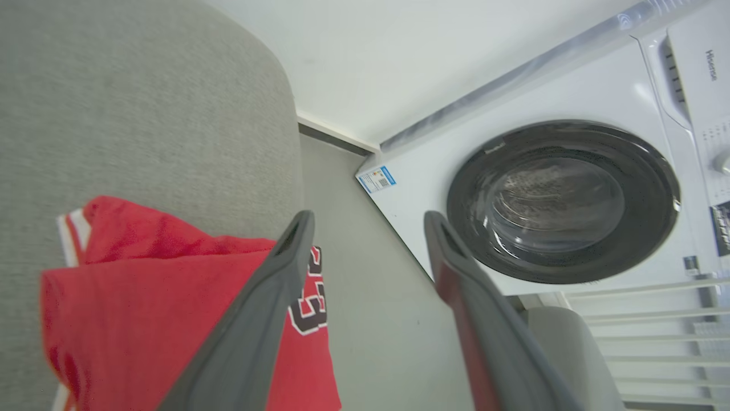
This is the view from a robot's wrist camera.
From the lens, the white front-loading washing machine seen at (559, 200) is about 0.63 metres away.
Of the two, point (124, 171) and point (486, 53), the one nearest the camera is point (124, 171).
The distance from the white front-loading washing machine seen at (559, 200) to point (551, 140) is 0.16 metres.
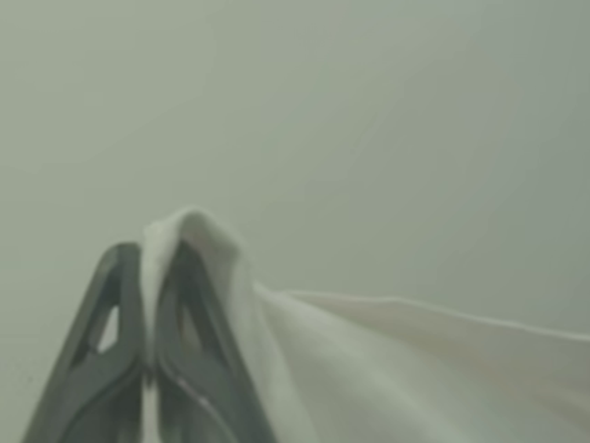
From the lens, point (33, 144) is about 0.47 metres away.
Of the two, point (360, 94) and point (55, 48), the one nearest the camera is point (55, 48).
The distance from point (337, 29) to point (204, 108) is 0.13 metres.
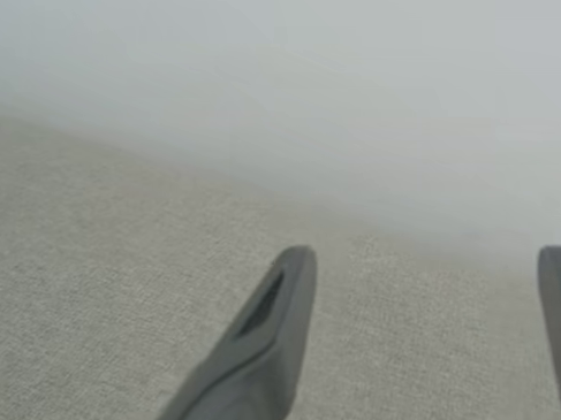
From the lens, point (43, 413) is about 0.29 metres away.
Of the two, point (461, 106) and point (83, 229), the one nearest the camera is point (83, 229).
The distance from point (60, 173) to point (28, 16) is 0.33 metres.
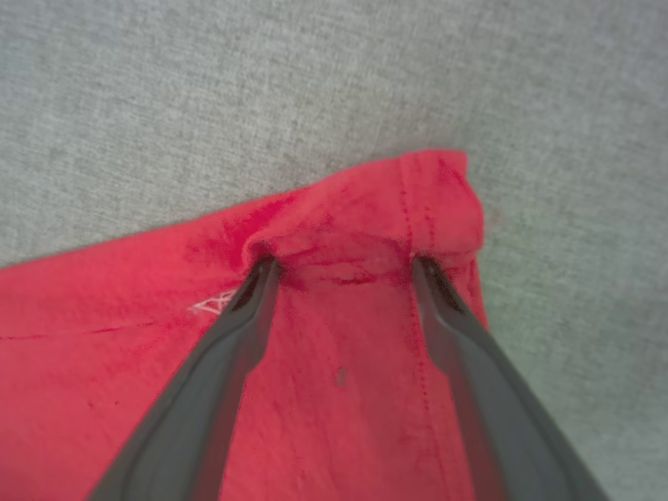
From the lens, the grey cushion seen at (558, 314) is about 0.10 metres away.
The distance from the grey cushion seen at (558, 314) to the garment seen at (384, 209) is 0.06 metres.
